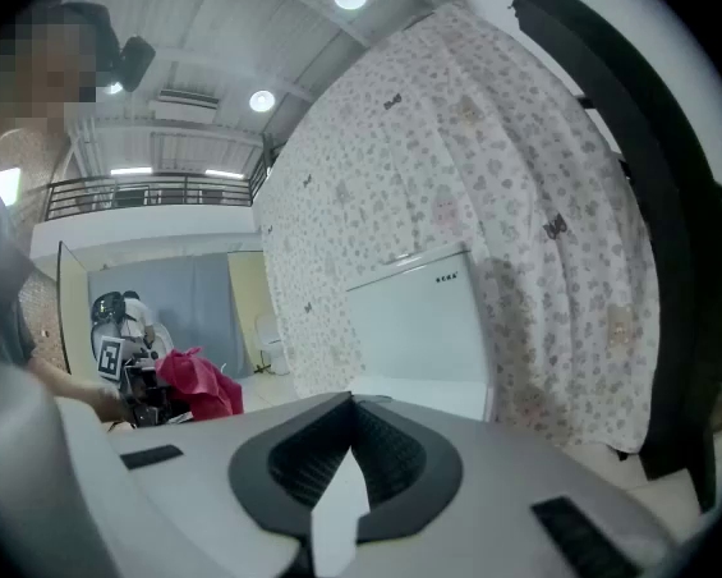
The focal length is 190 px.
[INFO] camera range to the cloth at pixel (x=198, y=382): 199 mm.
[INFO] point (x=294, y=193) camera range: 1104 mm.
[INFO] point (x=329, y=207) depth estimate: 914 mm.
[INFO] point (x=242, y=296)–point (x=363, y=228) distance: 2436 mm.
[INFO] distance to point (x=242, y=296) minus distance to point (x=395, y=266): 2025 mm.
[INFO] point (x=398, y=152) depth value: 647 mm.
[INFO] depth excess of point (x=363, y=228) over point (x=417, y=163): 182 mm.
